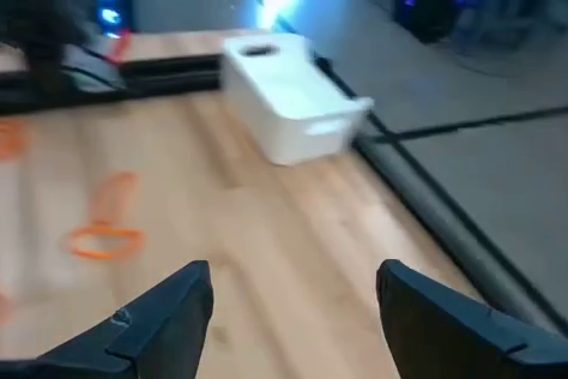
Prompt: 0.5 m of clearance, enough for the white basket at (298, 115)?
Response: yep

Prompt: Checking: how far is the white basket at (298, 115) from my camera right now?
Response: 45.9 cm

